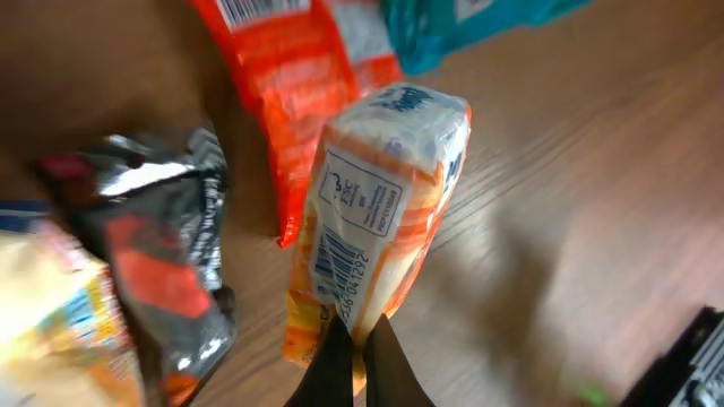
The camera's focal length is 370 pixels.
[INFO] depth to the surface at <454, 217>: 28.3 cm
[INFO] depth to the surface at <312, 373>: 6.4 cm
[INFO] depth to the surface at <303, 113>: 18.9 cm
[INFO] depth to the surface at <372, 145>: 7.3 cm
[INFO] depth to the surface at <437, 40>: 20.2 cm
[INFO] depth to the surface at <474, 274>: 29.7 cm
